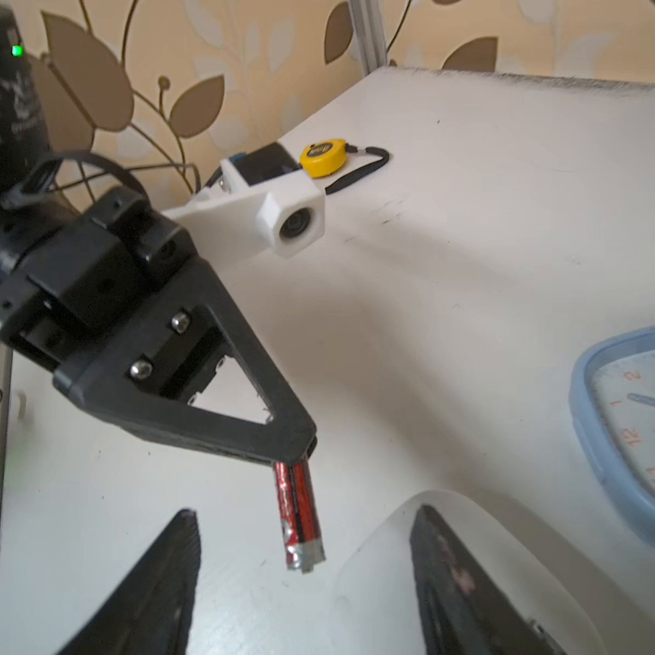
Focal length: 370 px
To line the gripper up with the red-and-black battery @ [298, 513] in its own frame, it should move 1 millimetre left and 26 millimetres down.
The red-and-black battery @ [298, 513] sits 36 millimetres from the gripper's fingertips.
